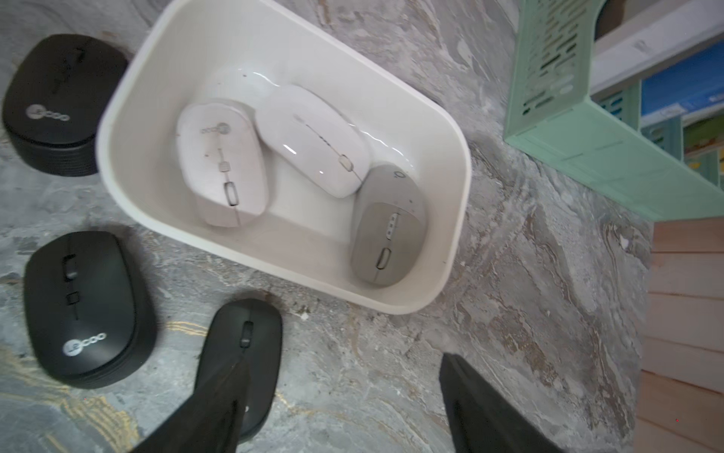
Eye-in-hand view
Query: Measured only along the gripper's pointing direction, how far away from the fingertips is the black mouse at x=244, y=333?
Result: ~7.3 centimetres
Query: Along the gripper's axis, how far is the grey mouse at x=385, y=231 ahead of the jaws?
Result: ~13.6 centimetres
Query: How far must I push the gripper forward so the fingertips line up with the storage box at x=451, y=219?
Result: ~13.7 centimetres
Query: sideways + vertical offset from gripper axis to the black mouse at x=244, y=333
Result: left by 7.9 centimetres, down by 6.7 centimetres
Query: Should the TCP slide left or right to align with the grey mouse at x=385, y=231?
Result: right
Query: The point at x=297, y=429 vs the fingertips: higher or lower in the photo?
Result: lower
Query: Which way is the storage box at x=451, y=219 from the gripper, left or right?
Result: right
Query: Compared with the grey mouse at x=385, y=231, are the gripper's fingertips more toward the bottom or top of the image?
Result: bottom
